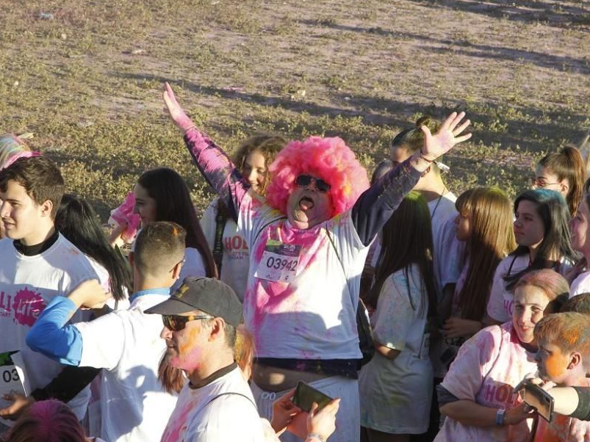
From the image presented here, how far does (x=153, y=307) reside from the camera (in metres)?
6.24

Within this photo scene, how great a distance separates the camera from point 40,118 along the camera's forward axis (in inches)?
1075

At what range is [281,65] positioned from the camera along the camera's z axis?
34309 millimetres

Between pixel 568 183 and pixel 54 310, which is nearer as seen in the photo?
pixel 54 310

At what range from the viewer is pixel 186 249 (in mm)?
10283

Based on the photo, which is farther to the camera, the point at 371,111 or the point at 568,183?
the point at 371,111

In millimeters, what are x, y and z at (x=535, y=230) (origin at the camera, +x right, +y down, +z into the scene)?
(1234, 51, 10115)

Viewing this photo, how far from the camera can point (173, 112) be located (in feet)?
33.0

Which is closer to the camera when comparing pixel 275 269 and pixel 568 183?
pixel 275 269

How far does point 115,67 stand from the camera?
108ft

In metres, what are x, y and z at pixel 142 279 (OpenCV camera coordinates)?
(-0.61, 0.23, 7.91)

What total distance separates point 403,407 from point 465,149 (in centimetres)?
1554

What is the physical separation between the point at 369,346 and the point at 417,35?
3010cm

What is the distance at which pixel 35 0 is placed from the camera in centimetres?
4069

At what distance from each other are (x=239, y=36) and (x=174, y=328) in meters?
31.9

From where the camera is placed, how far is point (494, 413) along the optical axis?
8.09 meters

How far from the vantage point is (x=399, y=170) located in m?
8.41

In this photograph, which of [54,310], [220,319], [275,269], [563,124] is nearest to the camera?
[220,319]

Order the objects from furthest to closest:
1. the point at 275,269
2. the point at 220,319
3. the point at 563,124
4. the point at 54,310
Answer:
the point at 563,124 → the point at 275,269 → the point at 54,310 → the point at 220,319

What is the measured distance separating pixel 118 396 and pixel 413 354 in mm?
2683

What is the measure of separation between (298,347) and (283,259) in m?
0.42

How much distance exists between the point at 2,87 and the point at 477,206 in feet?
64.3

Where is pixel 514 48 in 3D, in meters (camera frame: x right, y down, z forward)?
(4.20, -3.30, 37.61)
